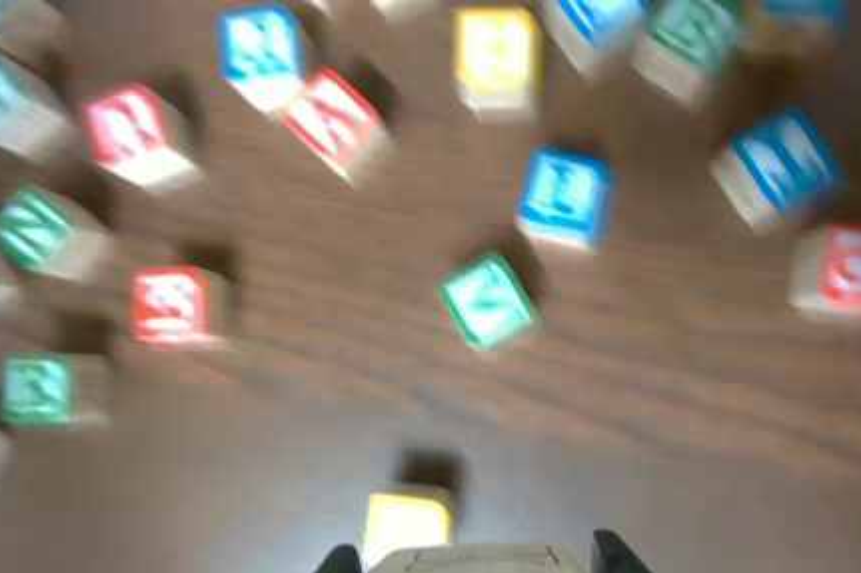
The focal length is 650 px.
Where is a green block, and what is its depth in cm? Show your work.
Position in the image: (486, 298)
Edge pixels: (467, 269), (507, 335)
Span in pixels = √((507 - 467)² + (335 - 269)²) = 77 px
Physical span ≈ 3.2 cm
Distance = focal length · physical span / span in pixels = 650 · 3.2 / 77 = 27.0 cm
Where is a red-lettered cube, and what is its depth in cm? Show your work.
Position in the image: (334, 120)
Edge pixels: (302, 92), (373, 156)
Span in pixels = √((373 - 302)² + (156 - 92)²) = 96 px
Physical span ≈ 4.0 cm
Distance = focal length · physical span / span in pixels = 650 · 4.0 / 96 = 27.1 cm
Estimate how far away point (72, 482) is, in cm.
31.3
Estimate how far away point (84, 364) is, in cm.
29.6
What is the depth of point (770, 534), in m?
0.280
